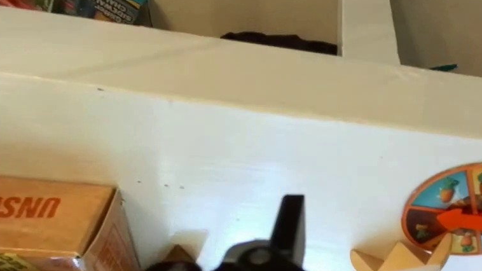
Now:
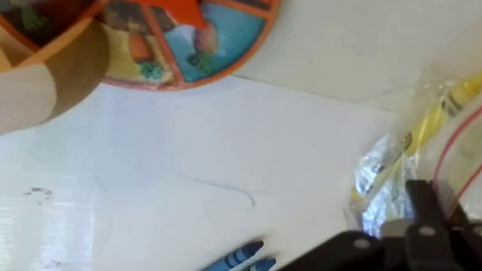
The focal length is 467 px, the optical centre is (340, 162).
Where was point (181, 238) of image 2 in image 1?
out of view
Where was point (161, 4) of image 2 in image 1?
out of view
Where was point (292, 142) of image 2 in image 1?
out of view
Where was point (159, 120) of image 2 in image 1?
[459, 265]
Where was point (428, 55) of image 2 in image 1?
out of view
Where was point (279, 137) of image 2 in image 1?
out of view
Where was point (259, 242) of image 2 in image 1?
out of view
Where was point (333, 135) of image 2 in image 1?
out of view
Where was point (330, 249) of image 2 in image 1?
on the gripper
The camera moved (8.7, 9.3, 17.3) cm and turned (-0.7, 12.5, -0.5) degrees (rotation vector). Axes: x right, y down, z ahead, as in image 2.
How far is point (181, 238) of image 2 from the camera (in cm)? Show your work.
Same point in image 1: out of view, so can't triangulate
Depth by eye ≈ 26.0 cm
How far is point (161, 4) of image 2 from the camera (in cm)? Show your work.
Same point in image 1: out of view, so can't triangulate
Depth by eye ≈ 15.7 cm
